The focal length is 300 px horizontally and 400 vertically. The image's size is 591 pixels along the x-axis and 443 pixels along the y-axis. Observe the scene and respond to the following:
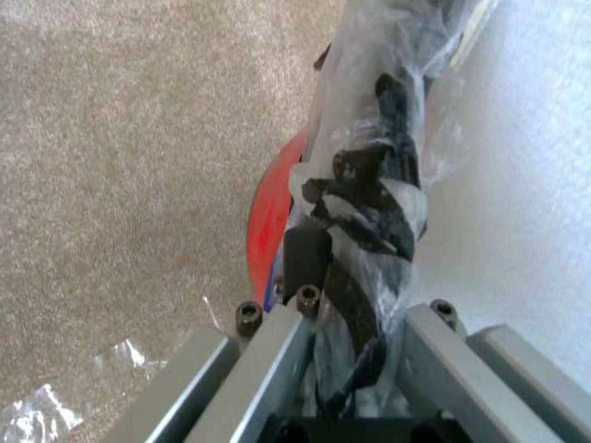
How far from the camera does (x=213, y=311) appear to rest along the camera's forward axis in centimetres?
38.4

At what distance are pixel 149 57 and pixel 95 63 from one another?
6.7 cm

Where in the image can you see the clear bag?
(369, 203)

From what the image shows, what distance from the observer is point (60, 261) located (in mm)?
329

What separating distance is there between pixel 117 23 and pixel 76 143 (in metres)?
0.144

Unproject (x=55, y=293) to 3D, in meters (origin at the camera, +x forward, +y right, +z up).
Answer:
(0.322, -0.258, -0.058)

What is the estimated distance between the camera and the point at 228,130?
0.437 m

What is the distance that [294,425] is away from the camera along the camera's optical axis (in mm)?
66

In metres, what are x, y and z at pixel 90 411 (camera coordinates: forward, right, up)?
(0.319, -0.218, -0.152)

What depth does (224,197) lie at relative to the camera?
1.354 ft

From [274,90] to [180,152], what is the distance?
0.564 feet

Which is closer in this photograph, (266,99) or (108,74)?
(108,74)

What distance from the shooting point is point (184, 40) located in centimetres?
44.1

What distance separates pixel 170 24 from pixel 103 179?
0.200m

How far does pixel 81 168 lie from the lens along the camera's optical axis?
0.355 meters

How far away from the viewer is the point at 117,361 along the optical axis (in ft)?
1.099

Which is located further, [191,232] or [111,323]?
[191,232]

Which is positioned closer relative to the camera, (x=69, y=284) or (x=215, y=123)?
(x=69, y=284)
